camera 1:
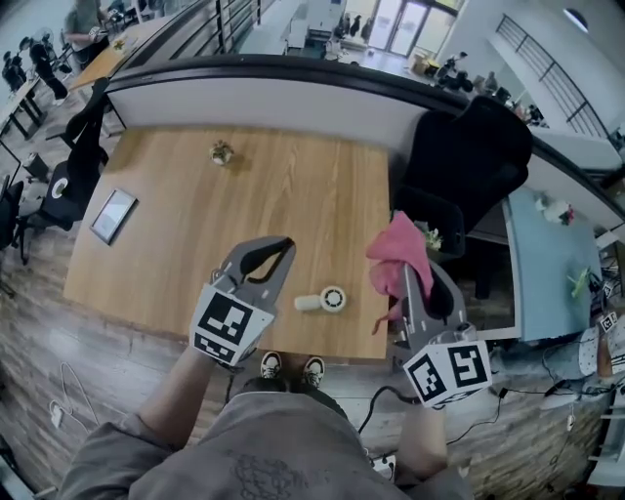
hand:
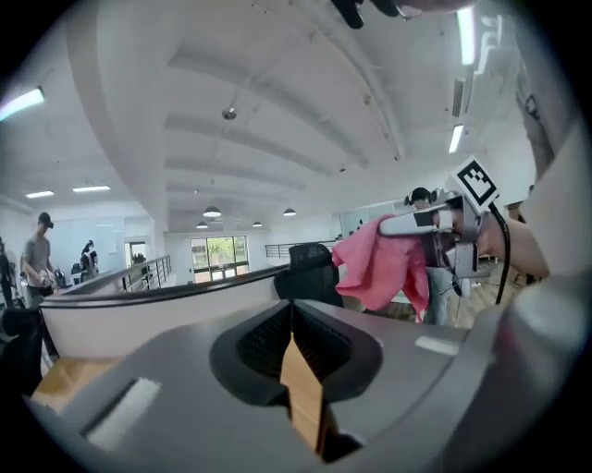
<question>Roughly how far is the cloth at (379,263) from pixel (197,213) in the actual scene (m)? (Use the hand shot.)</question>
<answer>7.15 meters.</answer>
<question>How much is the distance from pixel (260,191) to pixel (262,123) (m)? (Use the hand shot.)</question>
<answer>3.49 meters.</answer>
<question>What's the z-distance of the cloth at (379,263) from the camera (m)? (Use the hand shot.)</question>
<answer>0.19 meters.</answer>
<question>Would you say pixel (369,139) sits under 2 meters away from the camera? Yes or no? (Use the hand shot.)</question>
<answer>No.</answer>
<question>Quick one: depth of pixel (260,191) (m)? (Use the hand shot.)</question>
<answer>5.94 meters.</answer>
